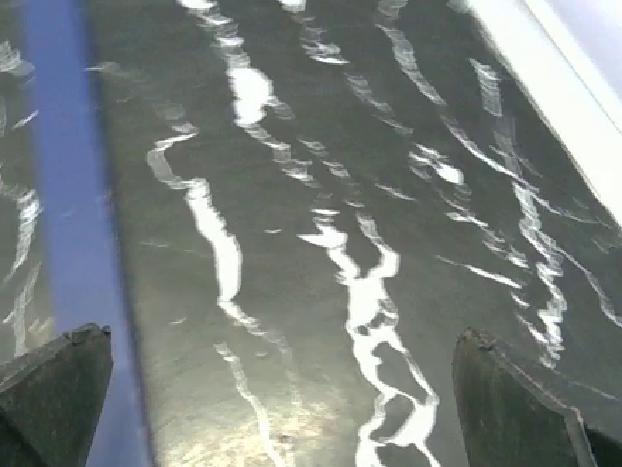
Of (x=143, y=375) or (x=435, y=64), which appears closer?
(x=143, y=375)

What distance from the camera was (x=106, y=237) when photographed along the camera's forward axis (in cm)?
19.4

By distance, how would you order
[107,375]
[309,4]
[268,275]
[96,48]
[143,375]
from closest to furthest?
1. [107,375]
2. [143,375]
3. [268,275]
4. [96,48]
5. [309,4]

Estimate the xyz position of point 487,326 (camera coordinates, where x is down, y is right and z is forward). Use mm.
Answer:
(33, 62, 213)

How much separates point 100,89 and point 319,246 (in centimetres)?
10.5

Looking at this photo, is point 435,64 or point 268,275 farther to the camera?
point 435,64

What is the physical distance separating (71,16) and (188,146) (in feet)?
0.23

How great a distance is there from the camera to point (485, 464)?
0.12 meters

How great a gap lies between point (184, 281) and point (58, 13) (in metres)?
0.12

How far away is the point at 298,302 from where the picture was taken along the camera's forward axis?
20.8cm

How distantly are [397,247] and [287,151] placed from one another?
5.6 cm

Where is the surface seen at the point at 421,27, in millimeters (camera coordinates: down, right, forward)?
(-90, 48, 274)

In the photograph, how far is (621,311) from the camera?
22.2 cm

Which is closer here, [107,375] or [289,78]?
[107,375]

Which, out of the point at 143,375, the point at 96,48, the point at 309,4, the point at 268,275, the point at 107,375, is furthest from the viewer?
the point at 309,4

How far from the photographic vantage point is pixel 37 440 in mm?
106

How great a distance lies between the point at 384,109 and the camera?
0.25m

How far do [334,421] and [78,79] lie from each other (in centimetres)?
15.2

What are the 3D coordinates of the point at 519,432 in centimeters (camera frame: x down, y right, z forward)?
(3.4, 3.5, 10.2)

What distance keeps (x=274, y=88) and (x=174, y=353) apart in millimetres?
114

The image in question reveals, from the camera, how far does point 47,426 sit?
0.363 ft

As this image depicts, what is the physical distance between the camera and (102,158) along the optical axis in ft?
0.74

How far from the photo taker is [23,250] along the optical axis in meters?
0.20
